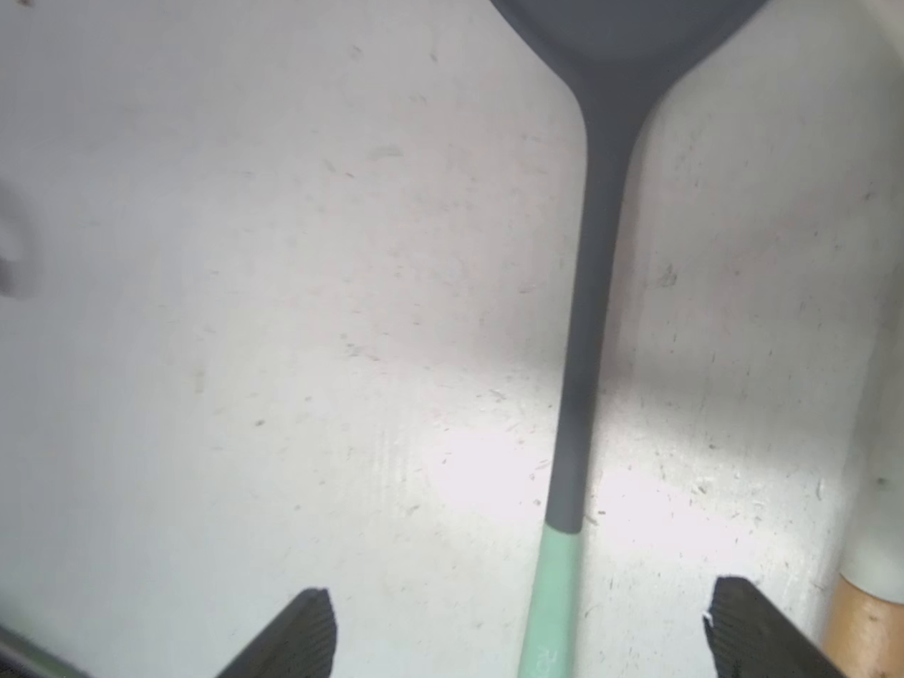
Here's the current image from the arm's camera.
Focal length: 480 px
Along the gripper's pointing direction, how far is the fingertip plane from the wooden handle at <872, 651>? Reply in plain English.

Along the gripper's pointing direction, the wooden handle at <872, 651> lies ahead of the fingertips by 1.5 cm.

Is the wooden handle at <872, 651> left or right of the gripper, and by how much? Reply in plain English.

Relative to the jaws, the side-to-side position of the wooden handle at <872, 651> is 10.0 cm right.

